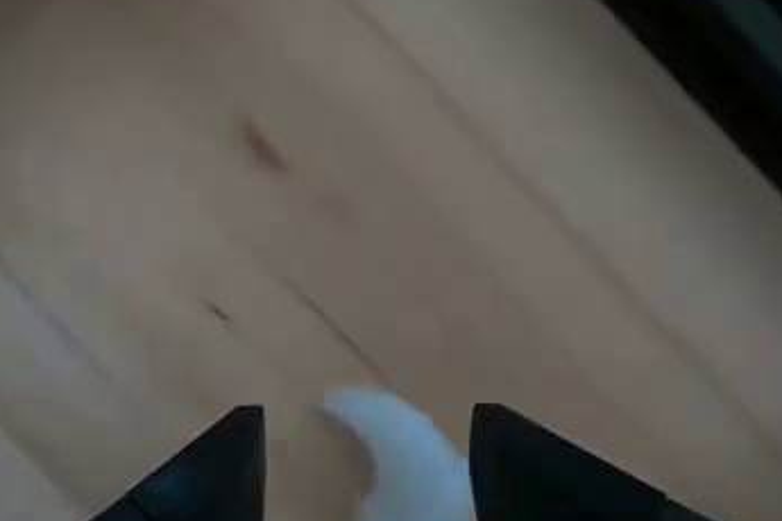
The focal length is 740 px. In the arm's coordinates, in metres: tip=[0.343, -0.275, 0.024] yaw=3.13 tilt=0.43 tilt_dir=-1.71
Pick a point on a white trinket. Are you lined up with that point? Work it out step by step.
White trinket: pixel (400, 472)
Going straight down, the gripper lands at: (347, 418)
Error right in the image: about 0.010 m
Error up in the image: about -0.010 m
Image right, in the arm's axes = (cos(yaw), sin(yaw)) = (cos(3.13), sin(3.13)) = (-1.000, 0.012)
Image up, in the arm's axes = (-sin(yaw), cos(yaw)) = (-0.012, -1.000)
Move = error right * image right + error up * image up = 0.010 * (-1.000, 0.012) + (-0.010) * (-0.012, -1.000) = (-0.010, 0.010) m
Goal = tip + move = (0.343, -0.275) + (-0.010, 0.010) = (0.333, -0.265) m
Distance to move = sqrt((-0.010)^2 + 0.010^2) = 0.014 m
Lined up (within 0.02 m)? 0.014 < 0.02, so yes
